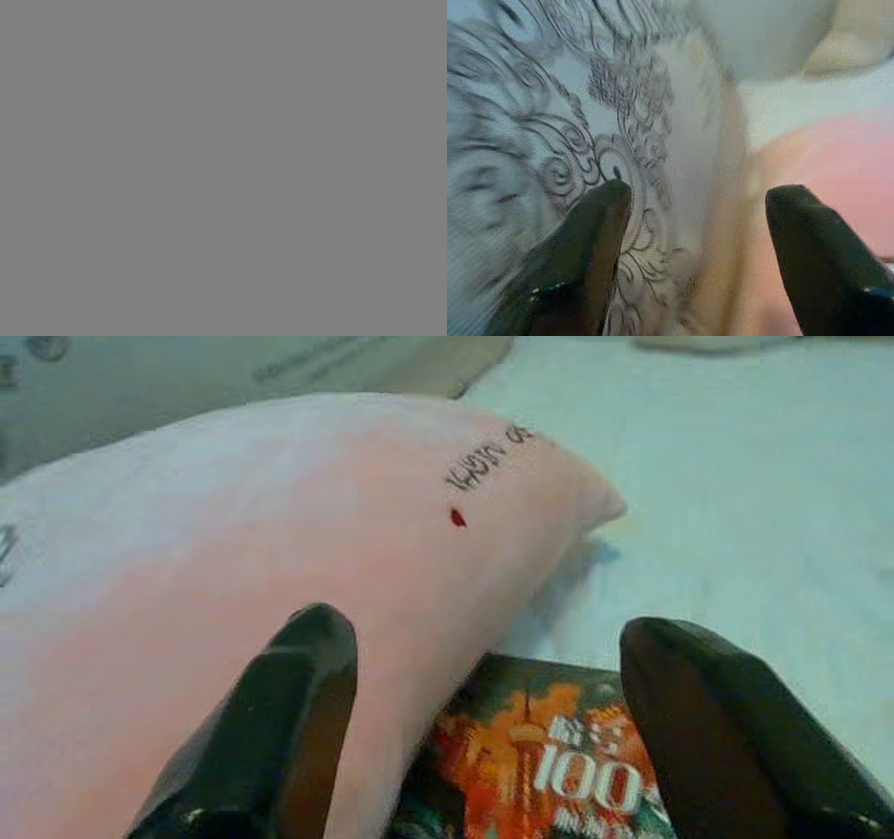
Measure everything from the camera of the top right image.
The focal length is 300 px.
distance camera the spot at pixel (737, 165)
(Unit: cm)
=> 39.5 cm.
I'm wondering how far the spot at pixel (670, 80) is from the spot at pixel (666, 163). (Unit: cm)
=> 9.3 cm.
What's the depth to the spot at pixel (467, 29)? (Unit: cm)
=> 9.6 cm.
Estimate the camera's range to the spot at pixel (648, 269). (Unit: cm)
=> 14.8 cm.
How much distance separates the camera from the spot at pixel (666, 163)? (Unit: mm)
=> 205 mm.
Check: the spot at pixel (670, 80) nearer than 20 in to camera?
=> Yes.
